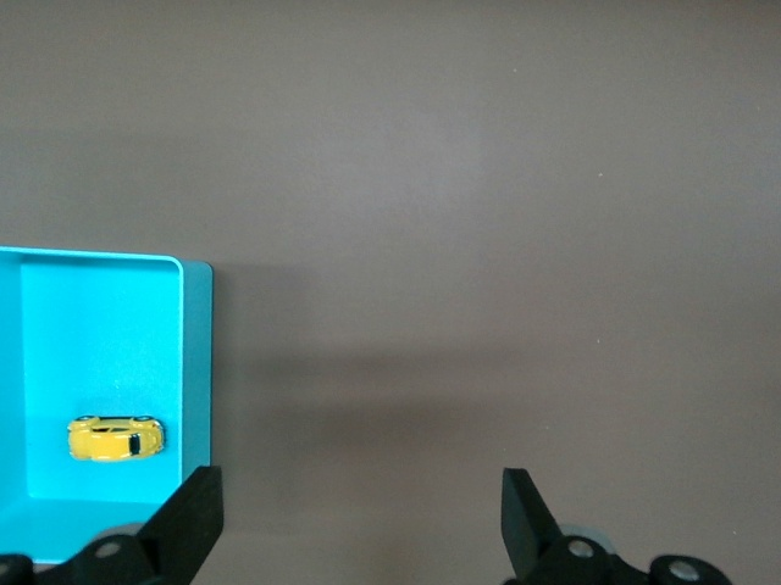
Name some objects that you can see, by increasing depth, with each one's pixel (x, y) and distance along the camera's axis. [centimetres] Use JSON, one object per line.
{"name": "yellow toy car", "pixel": [97, 438], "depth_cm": 52.2}
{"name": "blue plastic bin", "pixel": [99, 333], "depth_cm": 55.7}

